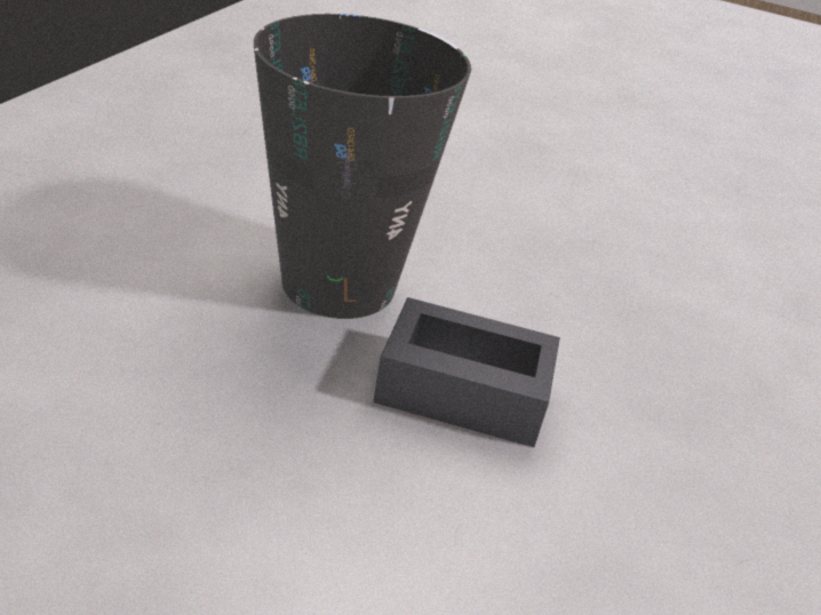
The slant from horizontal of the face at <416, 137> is 82°.
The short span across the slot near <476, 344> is 2.2 centimeters.
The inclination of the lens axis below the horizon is 37°.
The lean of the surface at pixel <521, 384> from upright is 90°.
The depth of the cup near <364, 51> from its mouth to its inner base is 11.2 centimeters.
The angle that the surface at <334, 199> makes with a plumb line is 8°.
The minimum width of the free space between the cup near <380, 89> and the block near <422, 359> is 1.7 centimeters.
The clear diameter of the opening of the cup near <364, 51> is 8.4 centimeters.
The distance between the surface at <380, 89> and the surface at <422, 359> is 13.2 centimeters.
